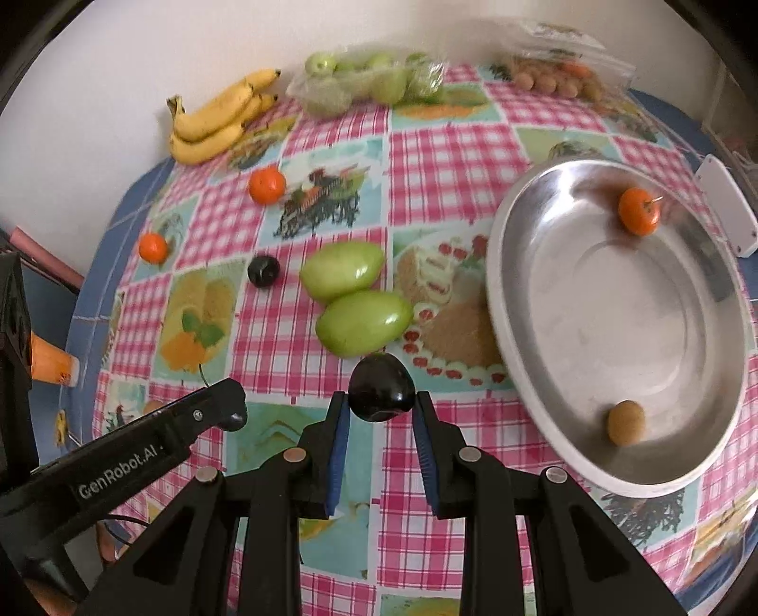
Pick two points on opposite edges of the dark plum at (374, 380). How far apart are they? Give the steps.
Real size ≈ 2.7 cm
Edges: (364, 358), (392, 417)
Size in the image = √((392 - 364)² + (417 - 358)²) = 65 px
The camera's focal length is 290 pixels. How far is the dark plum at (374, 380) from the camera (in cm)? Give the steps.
Distance = focal length × real size / size in the image = 290 × 2.7 / 65 = 12.0 cm
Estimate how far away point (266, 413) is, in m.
0.18
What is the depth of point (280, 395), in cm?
18.7
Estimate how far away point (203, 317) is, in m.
0.23
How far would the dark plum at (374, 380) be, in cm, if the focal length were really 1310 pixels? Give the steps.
Distance = focal length × real size / size in the image = 1310 × 2.7 / 65 = 54.4 cm
